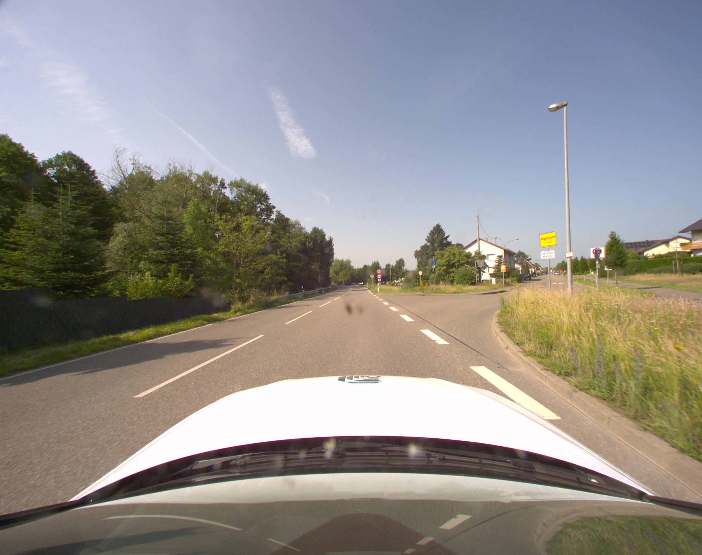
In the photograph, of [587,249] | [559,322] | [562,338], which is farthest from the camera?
[587,249]

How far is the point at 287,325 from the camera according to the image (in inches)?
359

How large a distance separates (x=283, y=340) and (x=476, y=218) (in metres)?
37.7

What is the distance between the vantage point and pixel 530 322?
18.3 ft

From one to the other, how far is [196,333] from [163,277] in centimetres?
858

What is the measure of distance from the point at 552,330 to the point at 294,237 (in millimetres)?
50965

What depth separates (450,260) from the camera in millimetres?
35216

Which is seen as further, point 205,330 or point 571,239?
point 571,239

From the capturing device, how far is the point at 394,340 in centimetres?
617

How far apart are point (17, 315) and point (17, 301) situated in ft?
1.39

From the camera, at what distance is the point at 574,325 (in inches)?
193

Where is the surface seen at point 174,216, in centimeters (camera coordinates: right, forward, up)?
(-1082, 1566, 352)

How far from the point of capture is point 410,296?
20423 millimetres

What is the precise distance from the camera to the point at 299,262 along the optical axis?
4901 cm

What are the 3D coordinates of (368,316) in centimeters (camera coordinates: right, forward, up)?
(48, 1023, -156)

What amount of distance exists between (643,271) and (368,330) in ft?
184

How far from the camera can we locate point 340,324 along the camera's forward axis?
8.69m

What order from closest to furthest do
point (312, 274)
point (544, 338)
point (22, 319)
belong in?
point (544, 338) → point (22, 319) → point (312, 274)

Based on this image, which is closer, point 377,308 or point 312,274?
point 377,308

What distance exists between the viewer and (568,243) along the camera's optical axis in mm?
11016

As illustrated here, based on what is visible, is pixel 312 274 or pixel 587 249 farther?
pixel 312 274

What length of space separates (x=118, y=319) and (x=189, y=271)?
5838 mm

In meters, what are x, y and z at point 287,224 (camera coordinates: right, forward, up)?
(-13.36, 51.05, 9.82)
